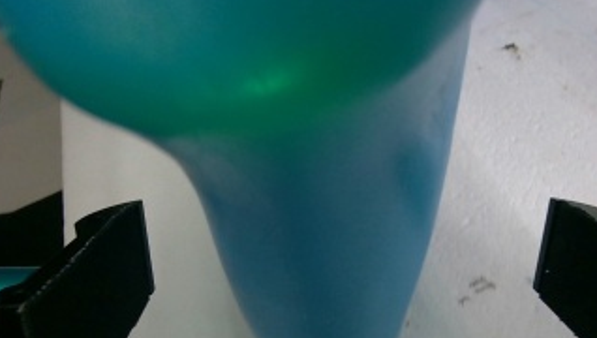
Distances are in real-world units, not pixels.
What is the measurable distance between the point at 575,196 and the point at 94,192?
22.7 centimetres

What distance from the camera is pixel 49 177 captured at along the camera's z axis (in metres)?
1.178

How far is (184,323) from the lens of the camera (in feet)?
0.533

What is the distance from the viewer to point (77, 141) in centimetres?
23.7

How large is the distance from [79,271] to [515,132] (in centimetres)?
19.2

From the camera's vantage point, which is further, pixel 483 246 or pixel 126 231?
pixel 483 246

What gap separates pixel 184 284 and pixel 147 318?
2.0cm

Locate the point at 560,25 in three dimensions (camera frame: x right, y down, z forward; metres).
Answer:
(0.149, -0.082, 0.235)

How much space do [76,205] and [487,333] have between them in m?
0.198

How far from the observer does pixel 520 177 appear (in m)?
0.180

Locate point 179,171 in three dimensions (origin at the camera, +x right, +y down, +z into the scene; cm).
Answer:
(-6.2, 0.2, 21.2)

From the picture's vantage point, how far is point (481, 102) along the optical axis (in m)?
0.209

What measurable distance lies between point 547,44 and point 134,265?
0.240 metres

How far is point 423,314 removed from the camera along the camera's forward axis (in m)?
0.151

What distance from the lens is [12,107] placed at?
142.0 cm

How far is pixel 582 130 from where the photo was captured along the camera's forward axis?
7.50 inches

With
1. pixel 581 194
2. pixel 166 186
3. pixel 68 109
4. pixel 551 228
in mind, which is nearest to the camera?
pixel 551 228

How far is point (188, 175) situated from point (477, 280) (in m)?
0.141

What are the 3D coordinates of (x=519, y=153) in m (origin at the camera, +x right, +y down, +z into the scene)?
(0.102, -0.007, 0.188)

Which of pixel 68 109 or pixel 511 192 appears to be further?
pixel 68 109

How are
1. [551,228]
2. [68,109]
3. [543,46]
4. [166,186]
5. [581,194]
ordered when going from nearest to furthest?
[551,228], [581,194], [166,186], [543,46], [68,109]

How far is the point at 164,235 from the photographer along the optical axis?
7.46 inches

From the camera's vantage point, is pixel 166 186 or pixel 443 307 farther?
pixel 166 186
